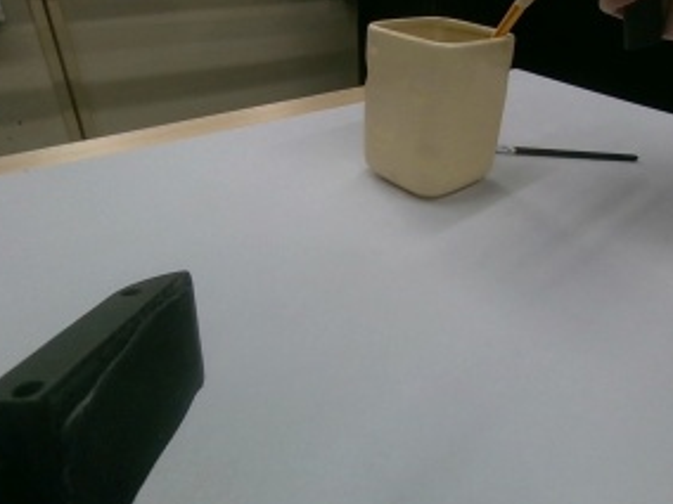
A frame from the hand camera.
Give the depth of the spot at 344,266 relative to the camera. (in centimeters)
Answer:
approx. 30.0 cm
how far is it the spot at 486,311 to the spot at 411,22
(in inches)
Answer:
approx. 8.9 in
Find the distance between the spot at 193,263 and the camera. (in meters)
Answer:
approx. 0.303 m
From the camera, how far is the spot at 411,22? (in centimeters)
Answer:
approx. 37.1 cm
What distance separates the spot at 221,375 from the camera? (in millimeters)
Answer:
approx. 231 mm
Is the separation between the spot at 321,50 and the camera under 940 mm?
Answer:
no
